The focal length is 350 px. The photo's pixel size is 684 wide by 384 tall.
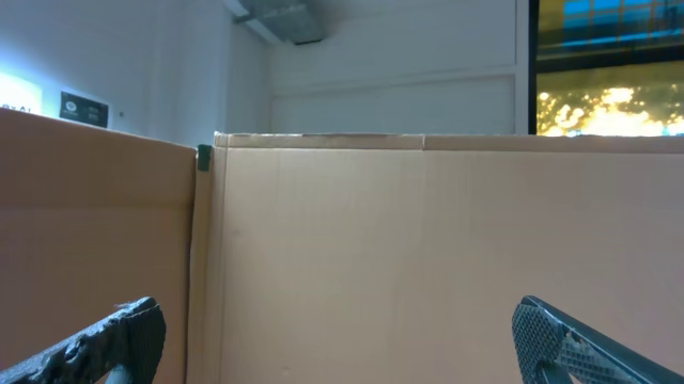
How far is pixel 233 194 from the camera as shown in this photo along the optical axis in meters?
0.857

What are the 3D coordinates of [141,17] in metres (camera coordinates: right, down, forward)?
(-1.329, -1.160, 2.267)

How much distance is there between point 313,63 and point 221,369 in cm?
233.6

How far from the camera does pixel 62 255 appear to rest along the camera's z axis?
552 millimetres

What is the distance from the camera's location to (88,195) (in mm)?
586

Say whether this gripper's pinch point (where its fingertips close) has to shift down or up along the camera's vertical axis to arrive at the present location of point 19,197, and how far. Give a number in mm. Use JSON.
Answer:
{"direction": "up", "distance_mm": 26}

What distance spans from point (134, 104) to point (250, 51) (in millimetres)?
906

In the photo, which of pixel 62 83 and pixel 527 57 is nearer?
pixel 62 83

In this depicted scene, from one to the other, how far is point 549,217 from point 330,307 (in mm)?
488

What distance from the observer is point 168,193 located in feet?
2.424

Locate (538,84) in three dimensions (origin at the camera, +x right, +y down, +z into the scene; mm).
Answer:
(1280, -709, 2254)

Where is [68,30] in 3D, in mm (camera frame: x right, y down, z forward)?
(-1523, -905, 1908)

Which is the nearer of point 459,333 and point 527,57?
point 459,333

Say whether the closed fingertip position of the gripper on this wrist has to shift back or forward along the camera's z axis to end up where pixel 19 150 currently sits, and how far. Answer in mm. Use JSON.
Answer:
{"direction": "forward", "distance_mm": 402}

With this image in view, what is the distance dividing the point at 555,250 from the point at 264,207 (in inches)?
24.48

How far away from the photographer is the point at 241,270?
84.8 cm

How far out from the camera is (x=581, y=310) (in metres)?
0.637

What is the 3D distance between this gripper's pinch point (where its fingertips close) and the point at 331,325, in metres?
0.732

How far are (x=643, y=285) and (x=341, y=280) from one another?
564mm

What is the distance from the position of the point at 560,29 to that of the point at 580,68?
288 mm

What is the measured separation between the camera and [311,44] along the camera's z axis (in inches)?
106.05

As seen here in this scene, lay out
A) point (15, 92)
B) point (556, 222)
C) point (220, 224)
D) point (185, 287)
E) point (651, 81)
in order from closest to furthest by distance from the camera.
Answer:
point (556, 222) → point (185, 287) → point (220, 224) → point (15, 92) → point (651, 81)

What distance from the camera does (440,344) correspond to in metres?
0.707

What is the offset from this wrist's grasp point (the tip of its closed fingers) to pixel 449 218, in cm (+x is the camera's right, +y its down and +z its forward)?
(21.9, 1.8, 61.5)

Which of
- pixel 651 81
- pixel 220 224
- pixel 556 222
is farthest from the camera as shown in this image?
pixel 651 81

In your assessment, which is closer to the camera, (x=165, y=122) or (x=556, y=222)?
(x=556, y=222)

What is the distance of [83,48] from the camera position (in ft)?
6.500
